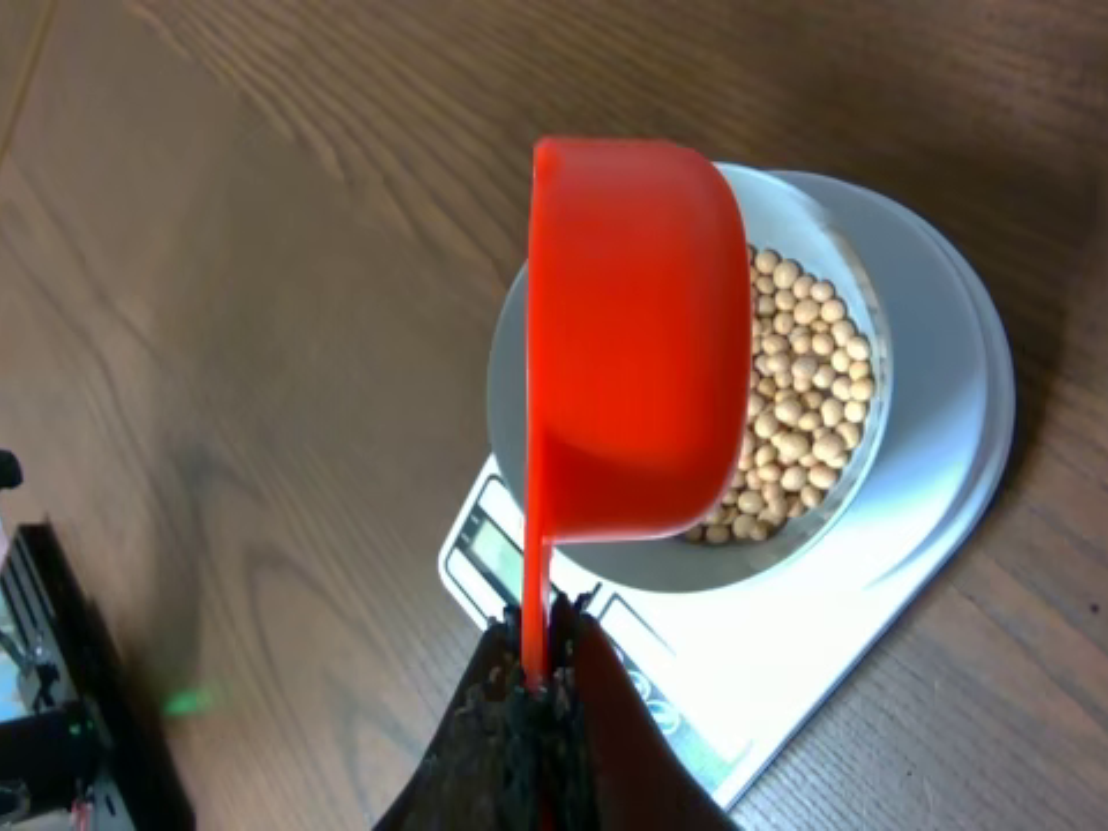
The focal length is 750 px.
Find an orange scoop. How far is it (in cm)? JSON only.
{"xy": [638, 255], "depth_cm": 9.5}
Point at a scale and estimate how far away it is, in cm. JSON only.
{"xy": [742, 654], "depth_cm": 24.7}
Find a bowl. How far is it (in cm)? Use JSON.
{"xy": [675, 566], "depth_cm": 21.8}
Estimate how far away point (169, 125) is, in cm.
55.1
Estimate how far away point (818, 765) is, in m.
0.251
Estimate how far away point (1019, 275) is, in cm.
22.9
